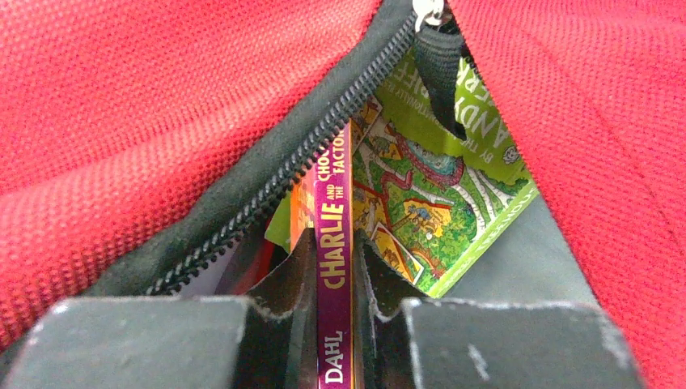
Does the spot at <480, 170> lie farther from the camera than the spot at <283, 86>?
Yes
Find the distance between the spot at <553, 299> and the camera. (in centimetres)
17.3 centimeters
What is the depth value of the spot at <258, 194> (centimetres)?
9.3 centimeters
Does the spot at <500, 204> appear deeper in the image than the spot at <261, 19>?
Yes
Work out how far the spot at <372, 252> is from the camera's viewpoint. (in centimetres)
11.3 centimeters
